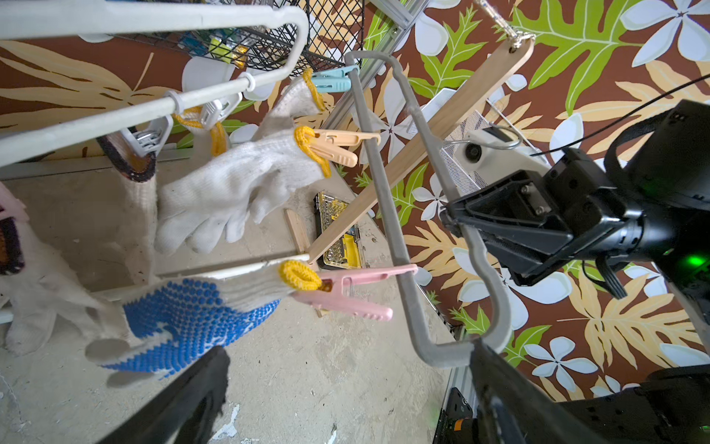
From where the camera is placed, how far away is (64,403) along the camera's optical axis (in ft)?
0.815

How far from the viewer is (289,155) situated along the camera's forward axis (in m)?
0.230

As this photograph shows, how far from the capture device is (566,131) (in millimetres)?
523

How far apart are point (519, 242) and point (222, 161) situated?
247 mm

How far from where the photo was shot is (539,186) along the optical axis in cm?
19.5

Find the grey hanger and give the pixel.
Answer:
[386, 199]

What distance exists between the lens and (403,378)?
20.96 inches

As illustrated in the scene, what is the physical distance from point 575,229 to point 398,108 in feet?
2.000

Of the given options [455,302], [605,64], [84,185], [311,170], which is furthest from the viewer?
[455,302]

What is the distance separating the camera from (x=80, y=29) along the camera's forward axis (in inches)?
3.79

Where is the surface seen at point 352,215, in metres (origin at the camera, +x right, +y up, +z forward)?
(0.001, 0.003, 0.356)

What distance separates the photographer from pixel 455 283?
0.752 m

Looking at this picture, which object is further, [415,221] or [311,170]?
[415,221]

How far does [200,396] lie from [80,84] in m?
0.428

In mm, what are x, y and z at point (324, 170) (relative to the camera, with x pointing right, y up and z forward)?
(-27, 43, 240)

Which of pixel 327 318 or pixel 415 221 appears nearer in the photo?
pixel 327 318

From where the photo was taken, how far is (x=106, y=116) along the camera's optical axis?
140mm

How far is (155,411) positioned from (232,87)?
0.694 ft
